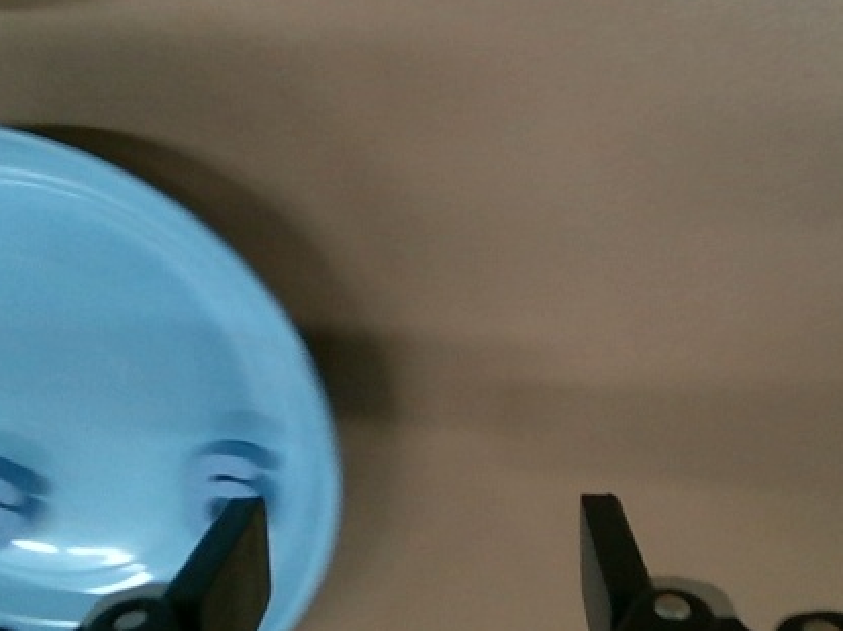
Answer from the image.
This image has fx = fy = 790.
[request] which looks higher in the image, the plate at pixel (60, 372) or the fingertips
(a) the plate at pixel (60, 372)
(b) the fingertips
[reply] (a) the plate at pixel (60, 372)
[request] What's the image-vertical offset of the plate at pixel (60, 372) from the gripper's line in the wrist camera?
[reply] Up 1.1 centimetres.
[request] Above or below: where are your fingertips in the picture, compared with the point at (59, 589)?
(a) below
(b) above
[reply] (b) above
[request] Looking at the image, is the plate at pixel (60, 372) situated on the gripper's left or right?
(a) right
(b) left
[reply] (b) left
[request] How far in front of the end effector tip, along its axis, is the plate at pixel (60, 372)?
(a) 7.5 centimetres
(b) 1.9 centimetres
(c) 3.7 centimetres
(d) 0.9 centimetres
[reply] (a) 7.5 centimetres
